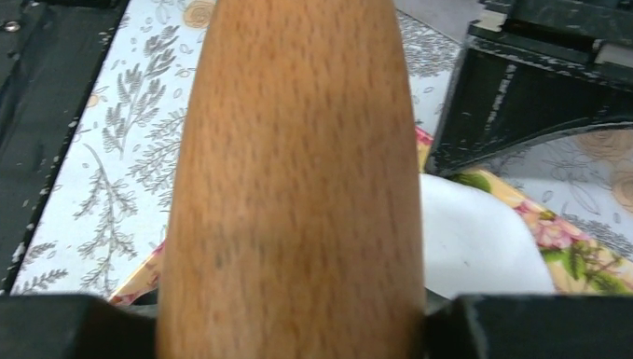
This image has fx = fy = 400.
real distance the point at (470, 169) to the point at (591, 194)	7.4 cm.
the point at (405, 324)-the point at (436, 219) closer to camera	The point at (405, 324).
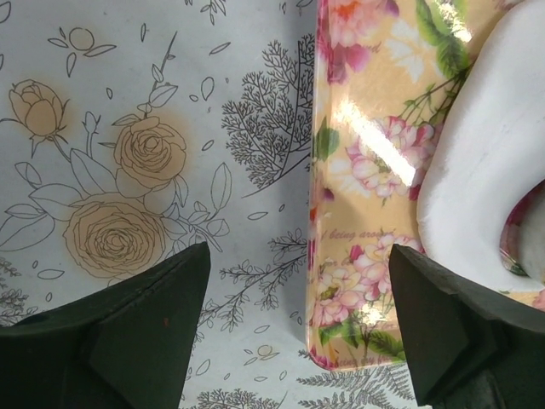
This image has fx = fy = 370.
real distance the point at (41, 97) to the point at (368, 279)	15.7 cm.
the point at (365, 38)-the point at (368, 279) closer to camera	The point at (365, 38).
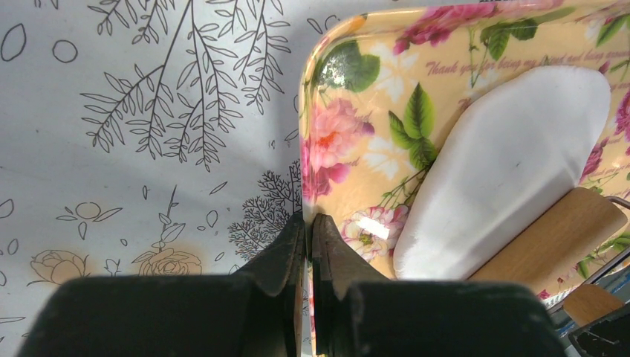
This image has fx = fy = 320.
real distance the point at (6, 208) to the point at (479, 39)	18.4 cm.
